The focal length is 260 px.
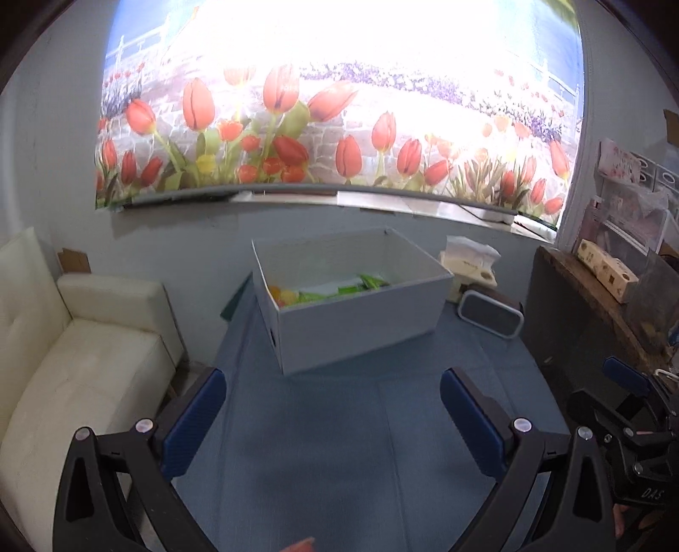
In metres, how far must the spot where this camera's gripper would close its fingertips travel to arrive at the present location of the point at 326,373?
0.25

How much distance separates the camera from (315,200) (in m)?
0.63

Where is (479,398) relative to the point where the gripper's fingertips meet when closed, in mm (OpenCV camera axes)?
(54, 4, -49)

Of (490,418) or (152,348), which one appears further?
(152,348)

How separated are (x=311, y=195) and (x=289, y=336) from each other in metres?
0.47

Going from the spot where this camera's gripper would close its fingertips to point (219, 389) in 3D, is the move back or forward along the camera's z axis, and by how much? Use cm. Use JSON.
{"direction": "back", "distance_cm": 3.0}

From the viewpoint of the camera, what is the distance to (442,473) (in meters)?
0.24

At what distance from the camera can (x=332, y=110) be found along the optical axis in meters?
0.46

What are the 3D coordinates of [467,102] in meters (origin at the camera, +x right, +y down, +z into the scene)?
(0.319, -0.460, 0.443)

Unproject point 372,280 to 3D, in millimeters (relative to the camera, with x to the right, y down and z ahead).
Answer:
(73, -26, 511)

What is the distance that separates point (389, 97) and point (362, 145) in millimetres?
135

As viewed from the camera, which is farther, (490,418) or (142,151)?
(142,151)

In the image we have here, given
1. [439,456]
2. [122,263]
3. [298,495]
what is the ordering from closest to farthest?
[298,495] < [439,456] < [122,263]

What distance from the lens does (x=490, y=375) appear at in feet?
1.20

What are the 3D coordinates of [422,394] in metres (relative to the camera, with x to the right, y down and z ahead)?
(0.124, 0.145, 0.340)

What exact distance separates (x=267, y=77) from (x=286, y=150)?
182mm

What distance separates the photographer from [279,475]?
233 mm

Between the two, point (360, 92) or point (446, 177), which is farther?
point (446, 177)

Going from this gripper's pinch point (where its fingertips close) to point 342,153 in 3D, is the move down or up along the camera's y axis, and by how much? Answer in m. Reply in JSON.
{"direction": "up", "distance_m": 0.348}

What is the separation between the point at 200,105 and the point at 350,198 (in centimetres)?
45.8

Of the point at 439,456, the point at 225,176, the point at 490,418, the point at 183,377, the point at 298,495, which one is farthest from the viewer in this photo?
the point at 183,377

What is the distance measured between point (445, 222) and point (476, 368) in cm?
40.7

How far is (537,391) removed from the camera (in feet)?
1.09

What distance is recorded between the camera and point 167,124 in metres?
0.42

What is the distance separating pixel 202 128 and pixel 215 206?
0.700 feet

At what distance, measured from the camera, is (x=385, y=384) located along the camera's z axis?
35.5 cm

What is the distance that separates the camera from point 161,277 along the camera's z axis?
71.7cm
